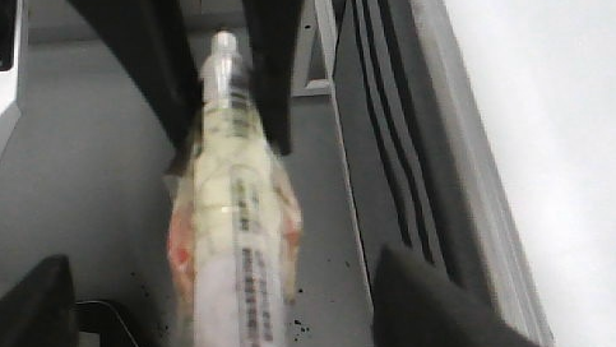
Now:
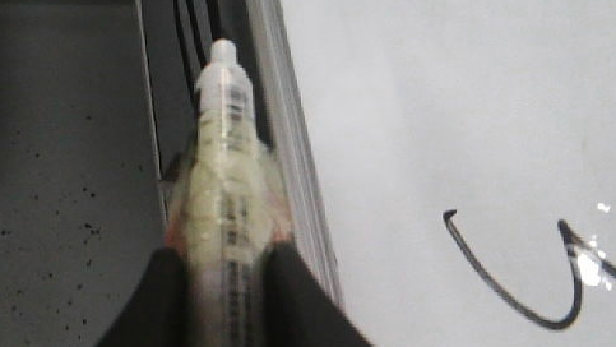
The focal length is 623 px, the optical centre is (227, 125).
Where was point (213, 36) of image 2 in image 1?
[406, 118]
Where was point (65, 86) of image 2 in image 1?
hidden
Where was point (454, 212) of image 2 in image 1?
out of view
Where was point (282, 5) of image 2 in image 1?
[469, 75]
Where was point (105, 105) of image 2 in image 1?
[308, 200]
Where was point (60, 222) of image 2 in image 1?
hidden
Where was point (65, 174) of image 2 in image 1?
hidden
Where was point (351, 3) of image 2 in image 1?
[543, 65]
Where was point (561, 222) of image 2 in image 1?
out of view
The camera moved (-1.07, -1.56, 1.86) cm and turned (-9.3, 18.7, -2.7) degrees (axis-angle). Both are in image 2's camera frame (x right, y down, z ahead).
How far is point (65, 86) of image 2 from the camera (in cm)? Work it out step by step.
Match in image 1: hidden, so can't triangulate
Depth: about 117.1 cm
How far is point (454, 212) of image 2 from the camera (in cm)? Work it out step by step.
Match in image 1: out of view, so can't triangulate
Depth: about 26.6 cm
